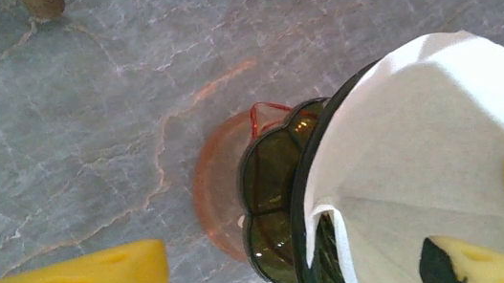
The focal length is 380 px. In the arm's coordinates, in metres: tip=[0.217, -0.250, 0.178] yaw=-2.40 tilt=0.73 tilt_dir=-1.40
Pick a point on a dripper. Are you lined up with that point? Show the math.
Dripper: pixel (273, 204)
Going straight down, the gripper lands at: (292, 256)
Error right in the image ≈ 0.024 m (measured in the arm's xy plane; from this camera angle, the point appears left of the landing spot)
Error up in the image ≈ 0.007 m
Image right, in the arm's axes = (cos(yaw), sin(yaw)) = (cos(-2.40), sin(-2.40)) = (-0.737, -0.675)
Image up, in the arm's axes = (-sin(yaw), cos(yaw)) = (0.675, -0.737)
Move = error right · image right + error up · image up = 0.024 · (-0.737, -0.675) + 0.007 · (0.675, -0.737) = (-0.013, -0.021) m
New position = tip + move = (0.217, -0.250) + (-0.013, -0.021) = (0.204, -0.271) m
Distance to move = √((-0.013)² + (-0.021)²) = 0.025 m
Lined up (within 0.02 m)? 0.025 ≥ 0.02, so no
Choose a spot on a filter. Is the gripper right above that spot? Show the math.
Filter: pixel (435, 136)
Going straight down, the gripper lands at: (292, 256)
Error right in the image ≈ 0.071 m
Error up in the image ≈ 0.034 m
Image right, in the arm's axes = (cos(yaw), sin(yaw)) = (cos(-2.40), sin(-2.40)) = (-0.737, -0.675)
Image up, in the arm's axes = (-sin(yaw), cos(yaw)) = (0.675, -0.737)
Move = error right · image right + error up · image up = 0.071 · (-0.737, -0.675) + 0.034 · (0.675, -0.737) = (-0.029, -0.073) m
New position = tip + move = (0.217, -0.250) + (-0.029, -0.073) = (0.188, -0.323) m
Distance to move = √((-0.029)² + (-0.073)²) = 0.079 m
Lined up (within 0.02 m)? 0.079 ≥ 0.02, so no
